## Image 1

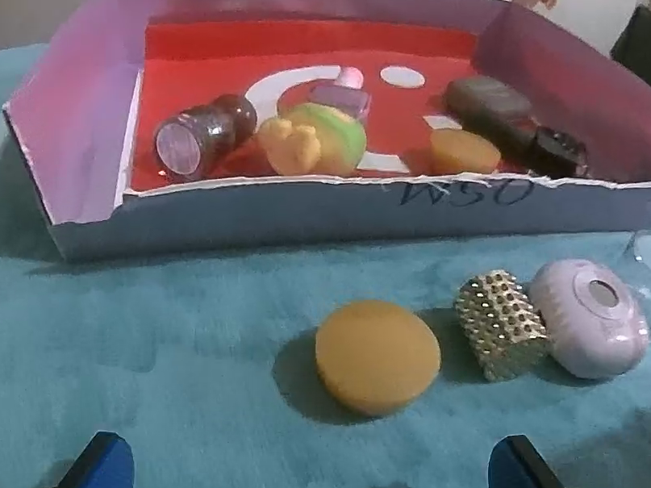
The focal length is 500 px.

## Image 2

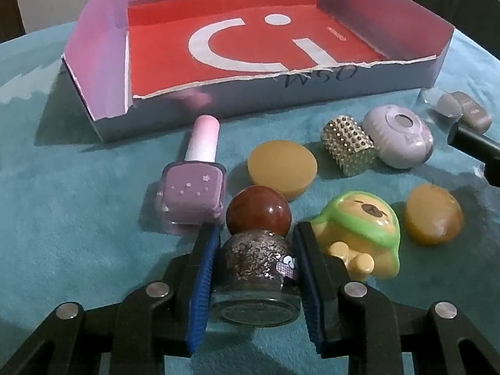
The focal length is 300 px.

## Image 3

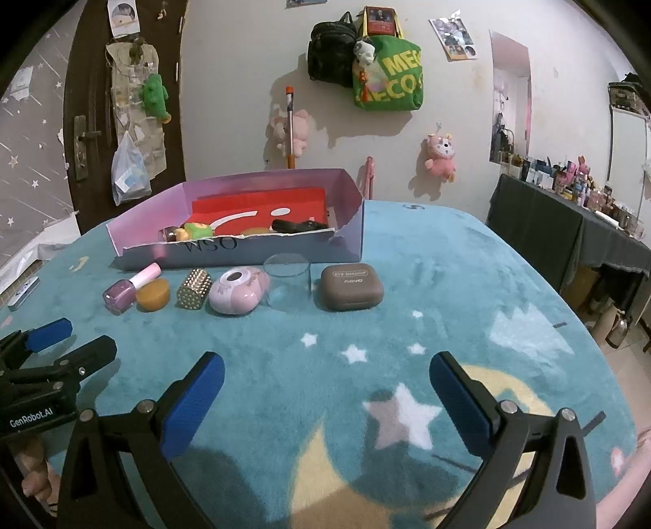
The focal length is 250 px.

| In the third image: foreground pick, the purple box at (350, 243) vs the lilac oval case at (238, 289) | the lilac oval case |
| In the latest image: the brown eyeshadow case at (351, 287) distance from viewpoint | 196 millimeters |
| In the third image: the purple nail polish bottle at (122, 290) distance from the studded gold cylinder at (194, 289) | 96 millimeters |
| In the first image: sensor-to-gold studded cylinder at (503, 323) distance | 152 millimeters |
